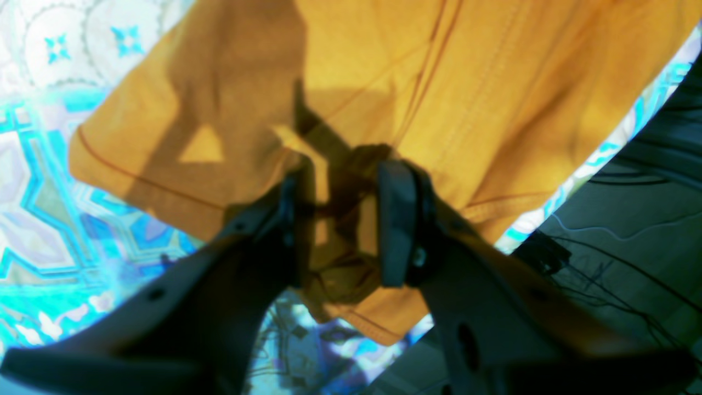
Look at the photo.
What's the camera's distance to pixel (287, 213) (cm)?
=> Approx. 8.7 centimetres
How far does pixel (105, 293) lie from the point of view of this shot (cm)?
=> Approx. 15.3 centimetres
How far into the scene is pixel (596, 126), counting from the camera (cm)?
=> Approx. 12.7 centimetres
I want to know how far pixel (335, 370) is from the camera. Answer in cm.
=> Approx. 18.0 centimetres
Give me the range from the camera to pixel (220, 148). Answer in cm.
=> Approx. 12.2 centimetres
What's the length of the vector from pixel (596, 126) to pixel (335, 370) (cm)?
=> Approx. 18.6 centimetres
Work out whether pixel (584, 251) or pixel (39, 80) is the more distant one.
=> Pixel (584, 251)
